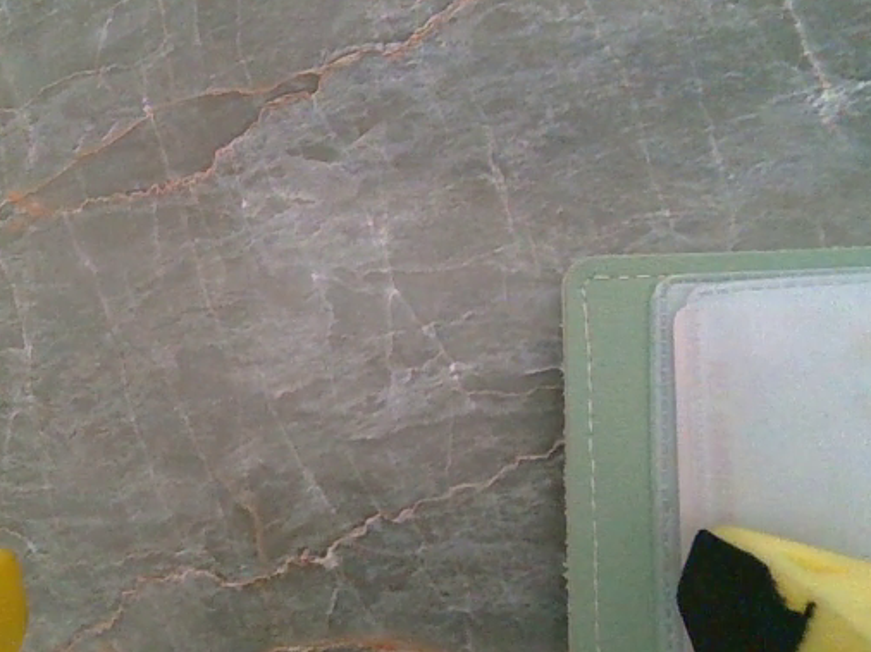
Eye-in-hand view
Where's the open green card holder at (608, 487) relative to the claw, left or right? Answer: Right
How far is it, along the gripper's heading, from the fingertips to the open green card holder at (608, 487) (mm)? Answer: 15 mm
